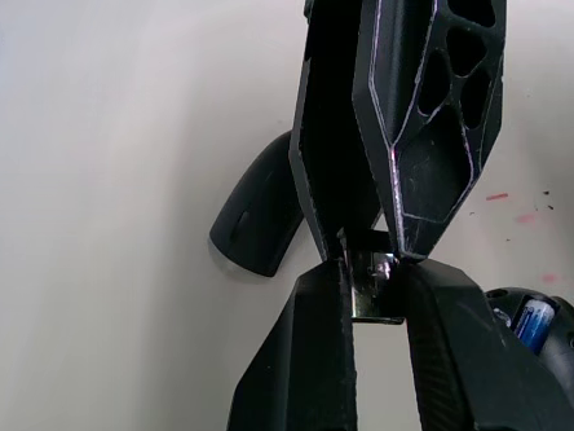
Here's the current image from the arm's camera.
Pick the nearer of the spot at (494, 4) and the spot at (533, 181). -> The spot at (494, 4).
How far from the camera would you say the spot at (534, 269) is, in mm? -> Roughly 234 millimeters.
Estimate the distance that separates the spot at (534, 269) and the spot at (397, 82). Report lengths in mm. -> Roughly 186 millimeters.
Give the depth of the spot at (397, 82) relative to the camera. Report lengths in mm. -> Roughly 85 millimeters.
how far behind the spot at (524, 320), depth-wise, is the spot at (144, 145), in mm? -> Roughly 189 millimeters.
